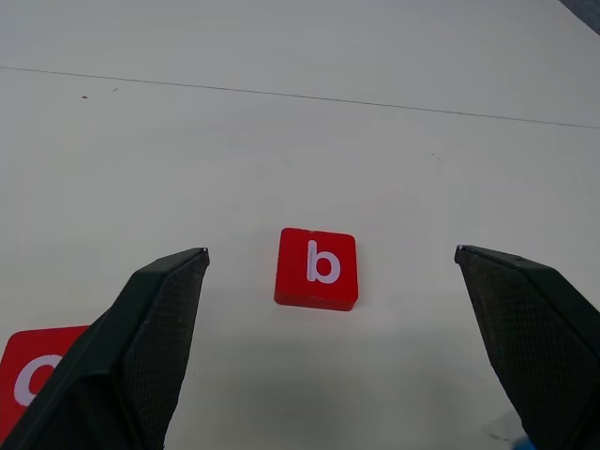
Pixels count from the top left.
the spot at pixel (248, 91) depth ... 25 cm.
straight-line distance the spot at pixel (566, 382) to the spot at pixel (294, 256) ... 10 cm.
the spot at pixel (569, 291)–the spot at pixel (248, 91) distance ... 22 cm.
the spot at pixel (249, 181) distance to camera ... 20 cm.
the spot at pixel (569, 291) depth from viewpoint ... 7 cm.
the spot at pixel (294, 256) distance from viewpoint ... 15 cm.
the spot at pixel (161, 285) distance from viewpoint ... 7 cm.
